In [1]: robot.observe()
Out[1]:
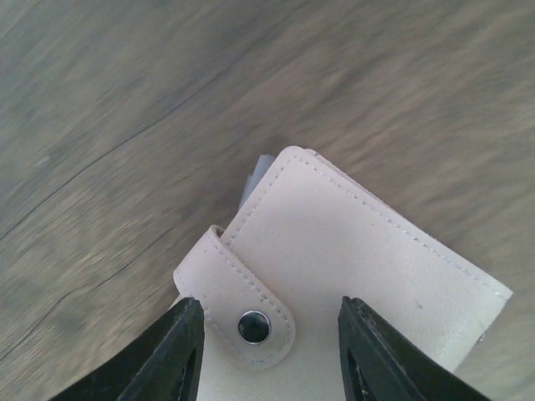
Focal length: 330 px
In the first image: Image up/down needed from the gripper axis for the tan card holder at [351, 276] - Up
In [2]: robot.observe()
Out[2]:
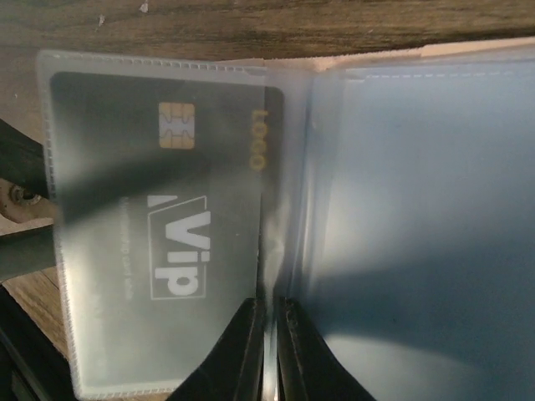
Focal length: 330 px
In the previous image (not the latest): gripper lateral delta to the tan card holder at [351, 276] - Right by 2.3 centimetres
